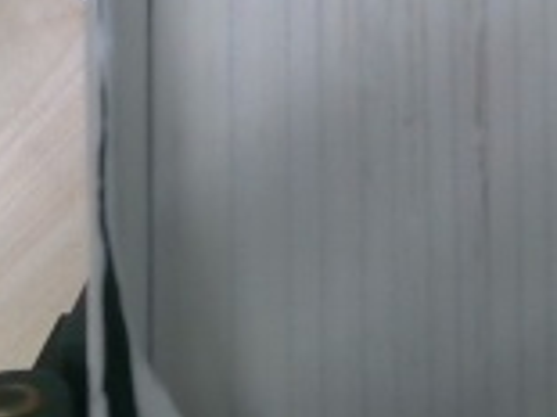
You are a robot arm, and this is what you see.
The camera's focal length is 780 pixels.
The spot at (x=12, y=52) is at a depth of 27.8 centimeters.
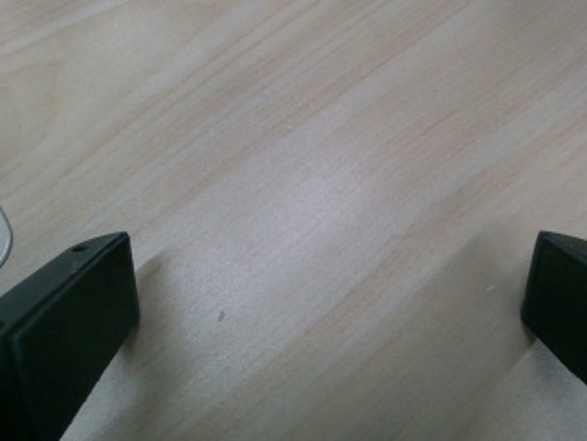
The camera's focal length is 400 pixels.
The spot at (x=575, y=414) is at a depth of 9.0 centimeters.
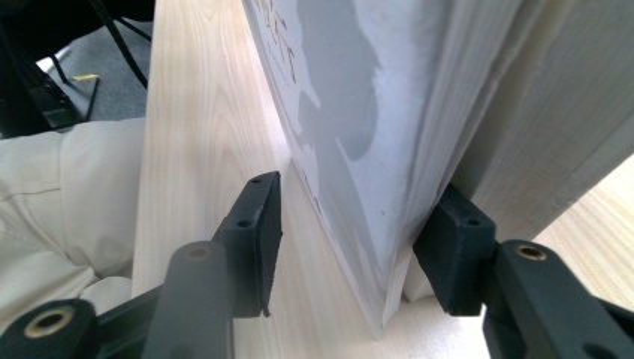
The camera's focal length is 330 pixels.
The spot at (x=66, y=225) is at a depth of 32.4 centimeters.
